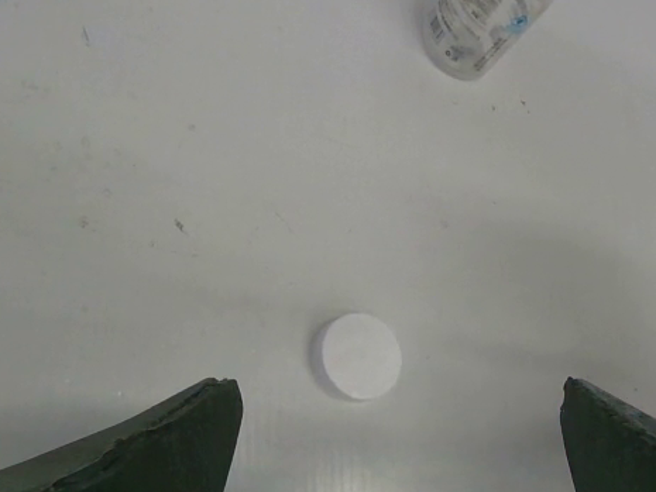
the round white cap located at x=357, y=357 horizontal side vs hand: Left
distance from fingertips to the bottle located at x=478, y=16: 23.6 centimetres
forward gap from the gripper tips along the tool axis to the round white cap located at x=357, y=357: 6.1 centimetres
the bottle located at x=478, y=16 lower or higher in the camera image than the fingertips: Higher
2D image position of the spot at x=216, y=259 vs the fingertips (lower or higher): Higher
